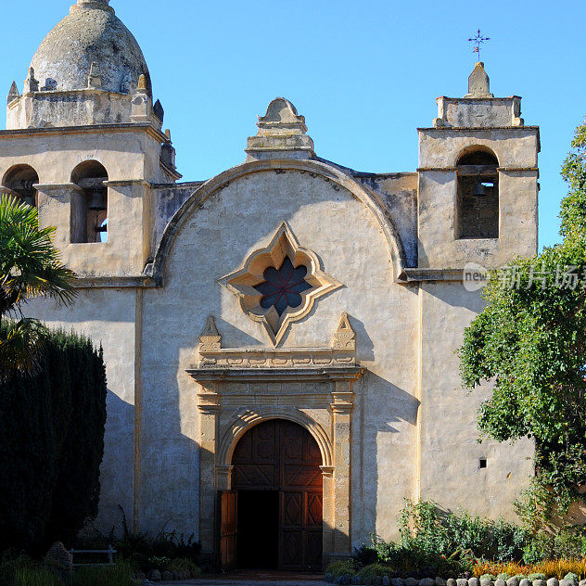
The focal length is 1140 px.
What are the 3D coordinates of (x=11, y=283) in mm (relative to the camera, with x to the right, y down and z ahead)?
(-4117, -143, 16720)

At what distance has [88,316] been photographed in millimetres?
22948

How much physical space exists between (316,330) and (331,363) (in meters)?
0.77

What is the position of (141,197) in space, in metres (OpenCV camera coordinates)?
(-3.08, -1.93, 23.21)

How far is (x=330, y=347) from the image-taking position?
22187 mm

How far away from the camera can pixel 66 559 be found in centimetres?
1715

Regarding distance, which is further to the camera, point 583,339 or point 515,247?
point 515,247

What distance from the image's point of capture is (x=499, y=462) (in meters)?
21.1

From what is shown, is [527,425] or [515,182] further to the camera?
[515,182]

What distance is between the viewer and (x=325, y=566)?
21.5 meters

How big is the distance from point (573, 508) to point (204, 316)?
26.1 feet

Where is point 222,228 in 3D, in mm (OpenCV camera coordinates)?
(-1435, -1304, 23083)

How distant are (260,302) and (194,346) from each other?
160cm

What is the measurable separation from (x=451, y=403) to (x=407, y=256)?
9.84ft

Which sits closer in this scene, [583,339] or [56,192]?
[583,339]

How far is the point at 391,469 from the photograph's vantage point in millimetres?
21575

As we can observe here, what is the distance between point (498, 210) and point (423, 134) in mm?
2227

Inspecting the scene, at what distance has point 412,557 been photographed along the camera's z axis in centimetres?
2041

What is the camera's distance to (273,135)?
75.8ft

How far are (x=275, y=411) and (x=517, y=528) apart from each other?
5081mm

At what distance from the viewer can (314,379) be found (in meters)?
22.1
